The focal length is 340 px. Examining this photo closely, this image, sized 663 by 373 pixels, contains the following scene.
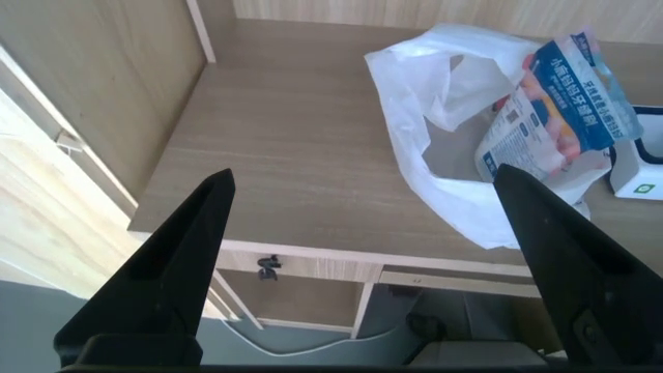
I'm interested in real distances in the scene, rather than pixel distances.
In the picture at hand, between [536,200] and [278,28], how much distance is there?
25.63 inches

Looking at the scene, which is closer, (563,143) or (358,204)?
(563,143)

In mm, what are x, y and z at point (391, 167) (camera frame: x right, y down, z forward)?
(78, -37, 467)

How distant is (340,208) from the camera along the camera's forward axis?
1.407 feet

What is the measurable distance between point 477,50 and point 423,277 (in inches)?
12.24

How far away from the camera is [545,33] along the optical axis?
641mm

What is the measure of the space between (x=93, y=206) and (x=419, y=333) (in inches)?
35.60

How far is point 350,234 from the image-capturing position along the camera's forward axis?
40.8 centimetres

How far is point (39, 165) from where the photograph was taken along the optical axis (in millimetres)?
381

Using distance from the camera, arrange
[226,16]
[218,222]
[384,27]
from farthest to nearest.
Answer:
[384,27]
[226,16]
[218,222]

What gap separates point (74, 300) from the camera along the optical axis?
3.621ft

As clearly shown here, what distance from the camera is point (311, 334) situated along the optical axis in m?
1.015

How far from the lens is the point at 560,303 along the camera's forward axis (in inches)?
3.55

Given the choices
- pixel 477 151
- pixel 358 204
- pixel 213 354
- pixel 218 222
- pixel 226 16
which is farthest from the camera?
pixel 213 354

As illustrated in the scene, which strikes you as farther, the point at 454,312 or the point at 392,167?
the point at 454,312

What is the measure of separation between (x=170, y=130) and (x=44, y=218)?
23.4 centimetres

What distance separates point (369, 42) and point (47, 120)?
50.2 cm

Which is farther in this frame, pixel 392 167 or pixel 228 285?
pixel 228 285

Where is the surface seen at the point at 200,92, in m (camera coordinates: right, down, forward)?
(-0.213, -0.163, 0.540)

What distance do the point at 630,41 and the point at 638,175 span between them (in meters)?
0.402

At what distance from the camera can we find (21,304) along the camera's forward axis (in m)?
1.093

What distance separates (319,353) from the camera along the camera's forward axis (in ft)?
3.244

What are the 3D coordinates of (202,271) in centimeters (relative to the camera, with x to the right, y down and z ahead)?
(-4.0, 2.3, 10.3)
